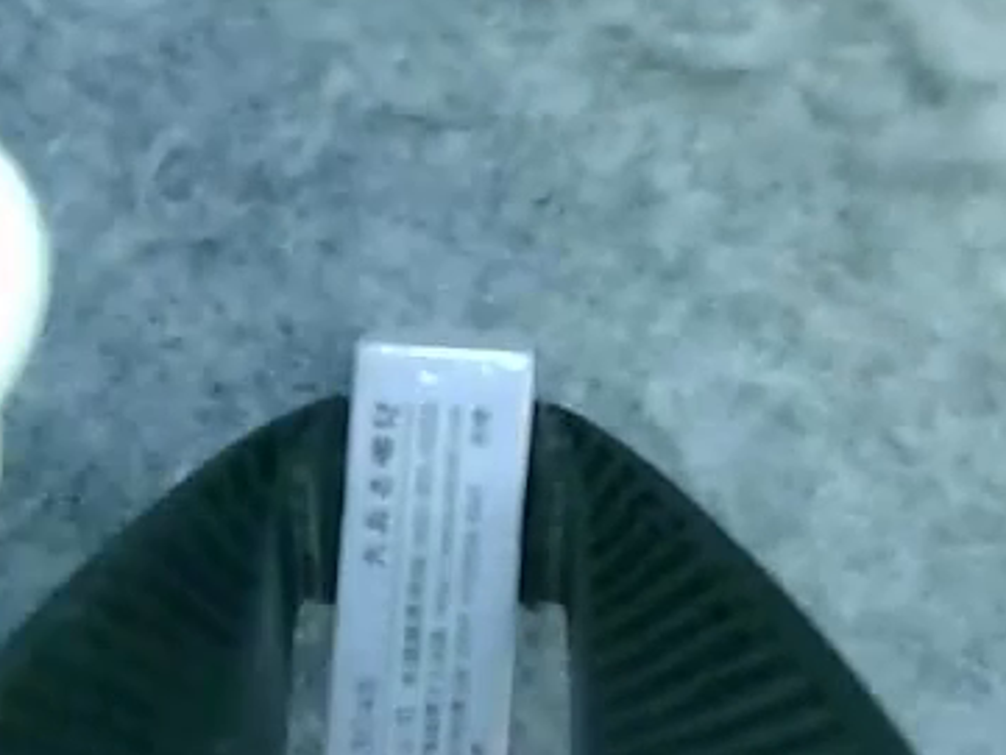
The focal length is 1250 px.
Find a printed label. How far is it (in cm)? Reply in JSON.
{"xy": [430, 625], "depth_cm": 11.8}
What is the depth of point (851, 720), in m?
0.086
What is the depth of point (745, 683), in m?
0.090
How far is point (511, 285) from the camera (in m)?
0.134
